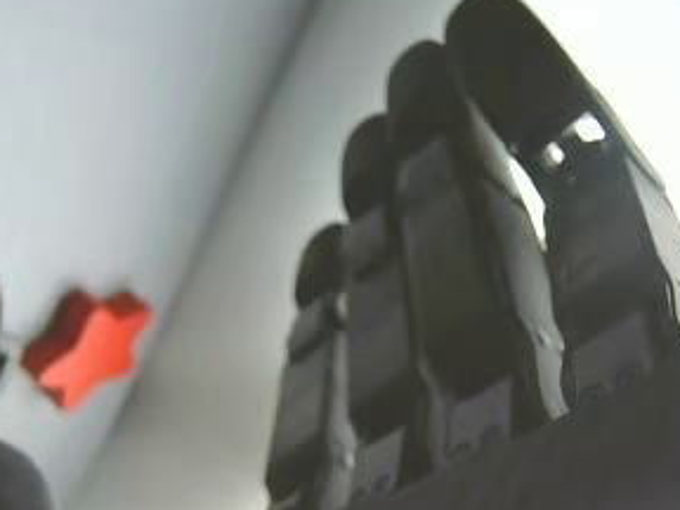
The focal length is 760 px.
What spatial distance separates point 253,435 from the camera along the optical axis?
1.194ft

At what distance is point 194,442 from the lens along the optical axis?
0.373 metres

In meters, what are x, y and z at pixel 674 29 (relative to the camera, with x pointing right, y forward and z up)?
(0.121, 0.291, 0.081)

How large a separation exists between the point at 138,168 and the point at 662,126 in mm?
196

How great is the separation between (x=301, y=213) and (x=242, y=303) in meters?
0.052

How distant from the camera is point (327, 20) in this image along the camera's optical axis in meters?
0.326

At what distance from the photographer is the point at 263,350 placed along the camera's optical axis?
355 mm

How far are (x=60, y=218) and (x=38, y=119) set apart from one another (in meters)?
0.043

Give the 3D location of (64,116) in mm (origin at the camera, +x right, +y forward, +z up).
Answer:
(-87, 250, 43)

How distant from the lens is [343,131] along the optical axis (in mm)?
329

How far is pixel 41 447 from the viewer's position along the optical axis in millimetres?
340

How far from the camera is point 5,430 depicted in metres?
0.311

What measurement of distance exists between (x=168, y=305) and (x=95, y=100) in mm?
123

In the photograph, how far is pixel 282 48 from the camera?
32.1cm

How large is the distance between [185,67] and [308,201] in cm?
8.1

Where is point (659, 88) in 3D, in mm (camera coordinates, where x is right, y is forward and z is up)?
(118, 294, 61)

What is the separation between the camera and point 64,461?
1.191 ft
